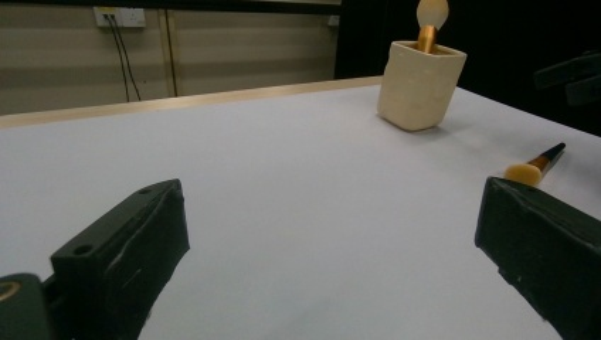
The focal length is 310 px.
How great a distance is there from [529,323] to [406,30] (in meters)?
1.26

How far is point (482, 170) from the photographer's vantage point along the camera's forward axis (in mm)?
370

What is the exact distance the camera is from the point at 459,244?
26.0 centimetres

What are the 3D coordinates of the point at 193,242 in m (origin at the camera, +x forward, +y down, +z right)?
(0.232, 0.055, -0.081)

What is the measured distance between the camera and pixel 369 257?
23.7 cm

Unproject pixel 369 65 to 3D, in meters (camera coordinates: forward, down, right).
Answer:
(1.415, -0.483, 0.315)

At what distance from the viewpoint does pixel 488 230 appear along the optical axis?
86 mm

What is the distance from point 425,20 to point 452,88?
102 mm

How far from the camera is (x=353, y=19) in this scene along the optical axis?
54.57 inches

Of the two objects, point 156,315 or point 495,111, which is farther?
point 495,111

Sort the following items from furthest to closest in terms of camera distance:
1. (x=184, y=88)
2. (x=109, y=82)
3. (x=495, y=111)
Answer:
(x=184, y=88) > (x=109, y=82) > (x=495, y=111)

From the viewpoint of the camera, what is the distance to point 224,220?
25.5 cm

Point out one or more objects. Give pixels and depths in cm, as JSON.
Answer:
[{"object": "cup", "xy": [420, 85], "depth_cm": 40.3}]

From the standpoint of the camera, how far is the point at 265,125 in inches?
16.26

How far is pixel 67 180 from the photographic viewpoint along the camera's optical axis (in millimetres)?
277

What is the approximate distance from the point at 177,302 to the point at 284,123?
28.1 centimetres

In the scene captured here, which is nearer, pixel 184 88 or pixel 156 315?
pixel 156 315
